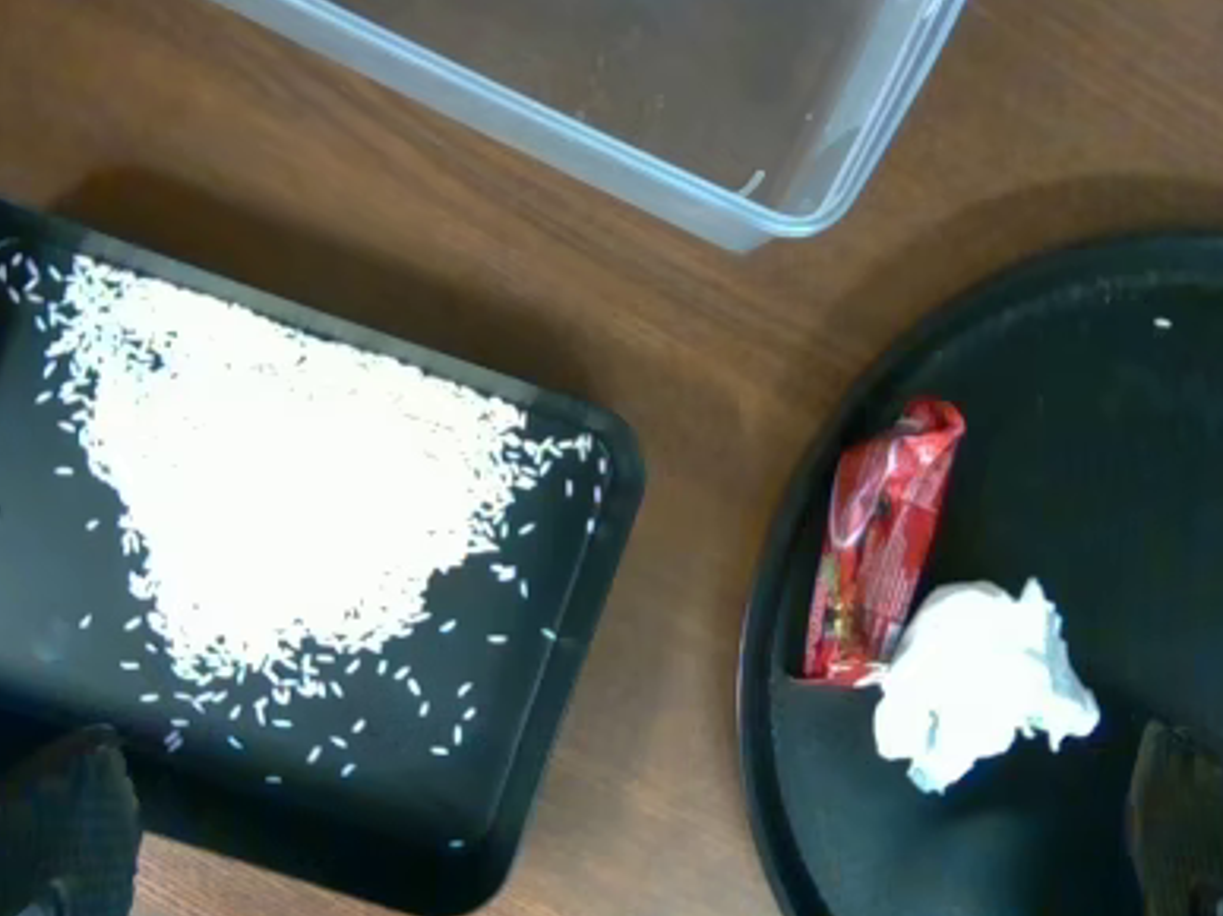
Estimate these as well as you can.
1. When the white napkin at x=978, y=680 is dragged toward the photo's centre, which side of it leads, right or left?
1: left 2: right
1
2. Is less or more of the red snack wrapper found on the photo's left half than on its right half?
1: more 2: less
2
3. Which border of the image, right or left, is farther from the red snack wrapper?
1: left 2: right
1
